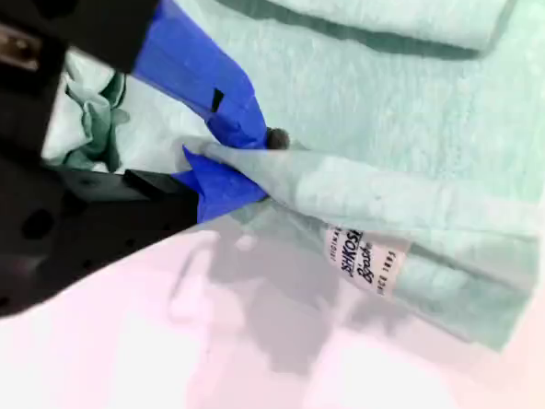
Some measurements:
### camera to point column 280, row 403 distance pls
11.3 centimetres or so.

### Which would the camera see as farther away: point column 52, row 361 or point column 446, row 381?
Point column 52, row 361 is the more distant one.

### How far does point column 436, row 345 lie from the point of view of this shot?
I'd say 8.8 centimetres.

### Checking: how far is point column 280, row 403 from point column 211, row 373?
It's about 3.2 centimetres.

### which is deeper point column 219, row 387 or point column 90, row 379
Looks like point column 90, row 379.

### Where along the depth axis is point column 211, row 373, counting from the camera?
Around 13.4 centimetres.

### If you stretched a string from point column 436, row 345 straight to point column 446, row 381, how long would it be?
I'd say 0.9 centimetres.

